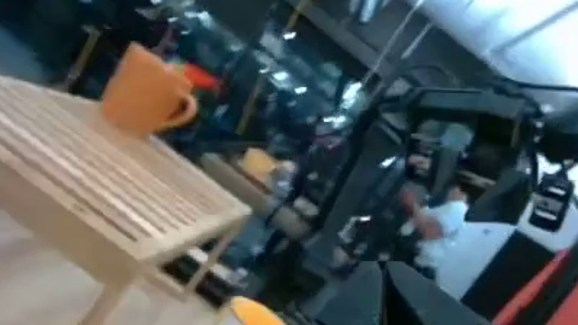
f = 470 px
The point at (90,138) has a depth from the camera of 511 mm.
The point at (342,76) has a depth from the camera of 4970 mm.
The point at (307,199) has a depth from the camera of 2388 mm.
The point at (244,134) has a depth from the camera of 5142 mm.
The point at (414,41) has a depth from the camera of 4853 mm.
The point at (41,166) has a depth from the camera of 360 mm.
